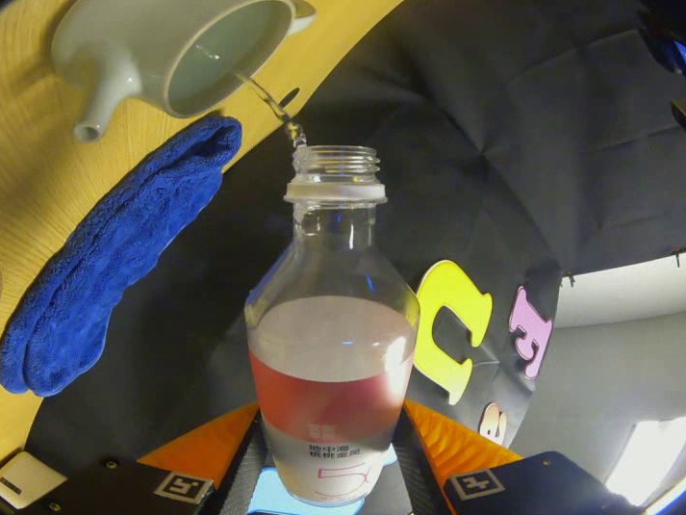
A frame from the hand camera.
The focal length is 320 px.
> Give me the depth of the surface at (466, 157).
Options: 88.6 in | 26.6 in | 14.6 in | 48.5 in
26.6 in
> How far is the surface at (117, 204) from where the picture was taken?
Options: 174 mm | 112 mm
174 mm
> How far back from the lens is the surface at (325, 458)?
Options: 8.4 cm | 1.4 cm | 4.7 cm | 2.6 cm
8.4 cm
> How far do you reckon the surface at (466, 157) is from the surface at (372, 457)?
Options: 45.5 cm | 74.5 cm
74.5 cm
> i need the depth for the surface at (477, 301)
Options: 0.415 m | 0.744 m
0.744 m
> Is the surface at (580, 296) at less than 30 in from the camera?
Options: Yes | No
No
